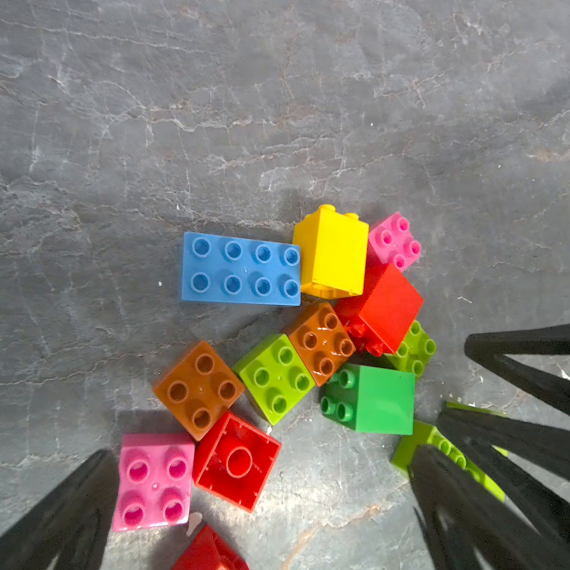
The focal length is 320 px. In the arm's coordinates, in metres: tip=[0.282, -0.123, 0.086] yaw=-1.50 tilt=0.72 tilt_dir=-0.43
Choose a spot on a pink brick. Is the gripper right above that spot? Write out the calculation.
Pink brick: at (153, 481)
Spot straight below the gripper: (211, 420)
Gap right in the image ≈ -0.025 m
Gap up in the image ≈ -0.021 m
Image right, in the arm's axes = (cos(yaw), sin(yaw)) = (cos(-1.50), sin(-1.50)) = (0.071, -0.997)
Image up, in the arm's axes = (-sin(yaw), cos(yaw)) = (0.997, 0.071)
Move = gap right × image right + gap up × image up = -0.025 × (0.071, -0.997) + (-0.021) × (0.997, 0.071) = (-0.023, 0.023) m
New position = tip + move = (0.282, -0.123) + (-0.023, 0.023) = (0.259, -0.100) m
Length of the move = √((-0.023)² + 0.023²) = 0.033 m
Lined up (within 0.02 m)? 0.033 ≥ 0.02, so no
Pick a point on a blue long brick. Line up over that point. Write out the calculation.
Blue long brick: at (241, 268)
Spot straight below the gripper: (211, 420)
Gap right in the image ≈ 0.014 m
Gap up in the image ≈ 0.068 m
Image right, in the arm's axes = (cos(yaw), sin(yaw)) = (cos(-1.50), sin(-1.50)) = (0.071, -0.997)
Image up, in the arm's axes = (-sin(yaw), cos(yaw)) = (0.997, 0.071)
Move = gap right × image right + gap up × image up = 0.014 × (0.071, -0.997) + 0.068 × (0.997, 0.071) = (0.069, -0.009) m
New position = tip + move = (0.282, -0.123) + (0.069, -0.009) = (0.351, -0.132) m
Length of the move = √(0.069² + (-0.009)²) = 0.070 m
Lined up before the move (within 0.02 m)? 0.070 ≥ 0.02, so no
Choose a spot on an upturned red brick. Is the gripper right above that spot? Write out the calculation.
Upturned red brick: at (236, 461)
Spot straight below the gripper: (211, 420)
Gap right in the image ≈ 0.013 m
Gap up in the image ≈ -0.018 m
Image right, in the arm's axes = (cos(yaw), sin(yaw)) = (cos(-1.50), sin(-1.50)) = (0.071, -0.997)
Image up, in the arm's axes = (-sin(yaw), cos(yaw)) = (0.997, 0.071)
Move = gap right × image right + gap up × image up = 0.013 × (0.071, -0.997) + (-0.018) × (0.997, 0.071) = (-0.017, -0.014) m
New position = tip + move = (0.282, -0.123) + (-0.017, -0.014) = (0.265, -0.137) m
Length of the move = √((-0.017)² + (-0.014)²) = 0.022 m
Lined up (within 0.02 m)? 0.022 ≥ 0.02, so no
